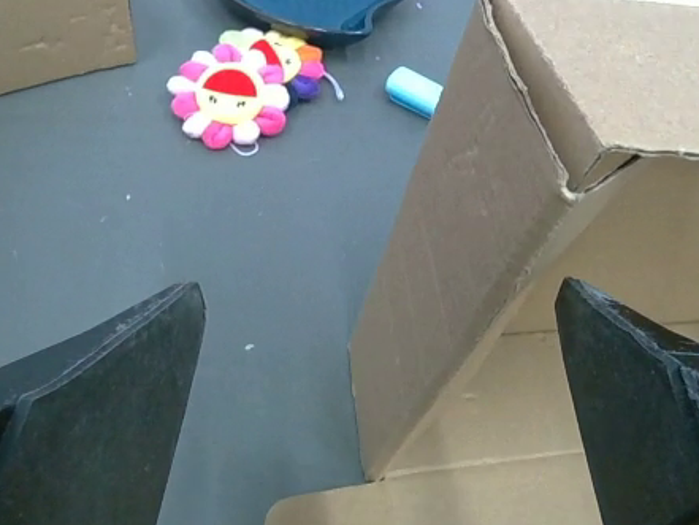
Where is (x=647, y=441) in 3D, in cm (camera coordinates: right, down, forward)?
(4.8, 2.9, 9.9)

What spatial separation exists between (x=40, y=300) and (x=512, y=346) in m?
0.216

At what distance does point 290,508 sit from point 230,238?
0.133 meters

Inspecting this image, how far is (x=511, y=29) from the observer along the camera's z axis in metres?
0.132

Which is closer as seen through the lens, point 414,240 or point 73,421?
point 73,421

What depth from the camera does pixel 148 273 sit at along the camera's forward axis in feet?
0.962

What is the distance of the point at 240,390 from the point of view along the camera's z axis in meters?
0.266

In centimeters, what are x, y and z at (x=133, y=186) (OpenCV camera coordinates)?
(-11.2, -4.0, 32.4)

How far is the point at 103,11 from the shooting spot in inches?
13.72

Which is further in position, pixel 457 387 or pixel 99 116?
pixel 99 116

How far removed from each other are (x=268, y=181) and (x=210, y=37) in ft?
0.455

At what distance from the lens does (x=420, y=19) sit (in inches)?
18.44

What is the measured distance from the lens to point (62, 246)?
0.966 ft

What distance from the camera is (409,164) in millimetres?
367

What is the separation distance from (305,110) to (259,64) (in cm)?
4.0

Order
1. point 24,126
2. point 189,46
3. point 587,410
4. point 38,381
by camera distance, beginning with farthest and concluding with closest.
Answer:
point 189,46 → point 24,126 → point 587,410 → point 38,381

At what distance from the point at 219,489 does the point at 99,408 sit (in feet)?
0.508

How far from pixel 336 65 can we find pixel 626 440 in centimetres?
35.3

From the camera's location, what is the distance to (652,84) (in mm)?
126

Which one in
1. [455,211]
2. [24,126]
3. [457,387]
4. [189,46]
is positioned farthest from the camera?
[189,46]

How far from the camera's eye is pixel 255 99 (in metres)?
0.352

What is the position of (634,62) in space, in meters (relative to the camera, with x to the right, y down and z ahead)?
(0.063, -0.044, 0.130)

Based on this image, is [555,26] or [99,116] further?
[99,116]
